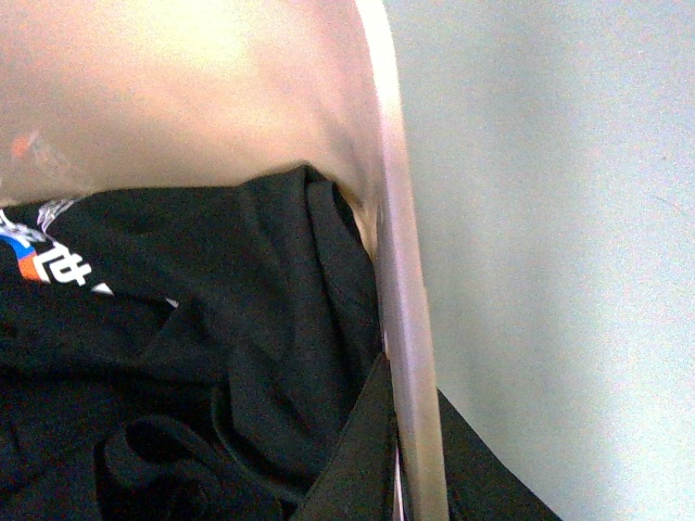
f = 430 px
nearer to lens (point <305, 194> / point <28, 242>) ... point <305, 194>
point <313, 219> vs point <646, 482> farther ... point <646, 482>
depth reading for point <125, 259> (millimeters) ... 218
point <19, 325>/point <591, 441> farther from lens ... point <591, 441>
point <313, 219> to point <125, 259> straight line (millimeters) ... 104
